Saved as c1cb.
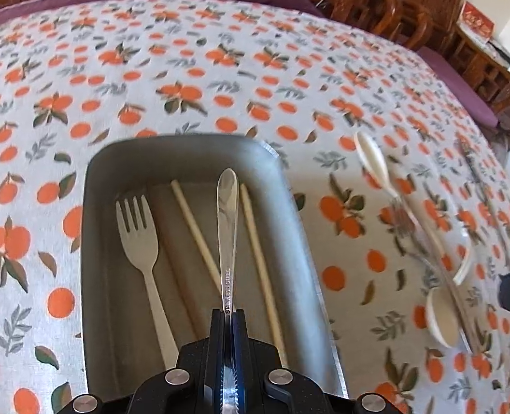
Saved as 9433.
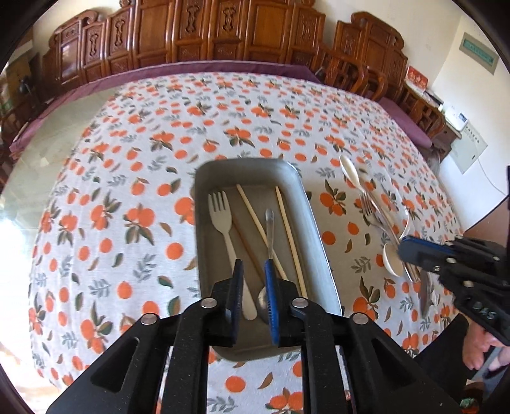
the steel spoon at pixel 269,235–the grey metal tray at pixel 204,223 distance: 8.2 cm.
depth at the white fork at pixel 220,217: 23.5 cm.
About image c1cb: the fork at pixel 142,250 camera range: 18.6 cm.
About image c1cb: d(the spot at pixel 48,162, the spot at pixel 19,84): 17.0 cm.
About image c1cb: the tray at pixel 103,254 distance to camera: 17.6 cm.
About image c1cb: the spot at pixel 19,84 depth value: 26.1 cm.
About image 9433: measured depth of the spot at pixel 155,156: 28.4 cm.
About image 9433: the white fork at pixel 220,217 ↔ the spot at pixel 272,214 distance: 6.8 cm.
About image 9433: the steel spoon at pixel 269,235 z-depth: 24.0 cm.
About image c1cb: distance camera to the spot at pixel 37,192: 19.5 cm.
